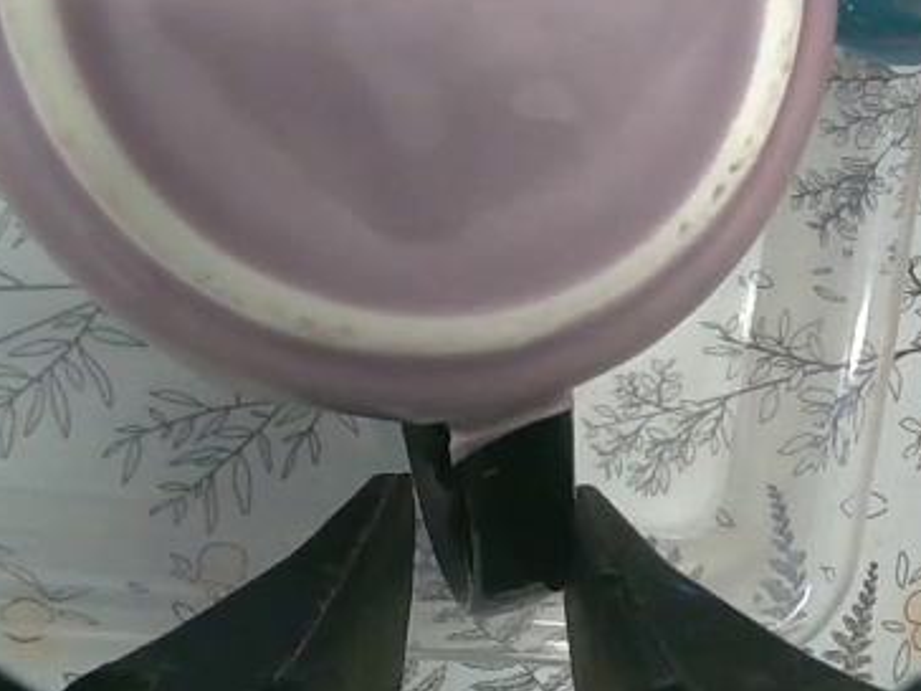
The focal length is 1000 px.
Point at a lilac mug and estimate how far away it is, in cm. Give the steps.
Pixel: (398, 84)
Edge pixels: (3, 187), (785, 187)
Span in the image = 785 − 3 = 782 px
Actual span ≈ 8.3 cm
Distance = focal length × actual span ÷ span in the image = 1000 × 8.3 ÷ 782 = 10.6 cm
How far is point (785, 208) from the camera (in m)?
0.186
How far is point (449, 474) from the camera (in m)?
0.121
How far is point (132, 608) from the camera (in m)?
0.172
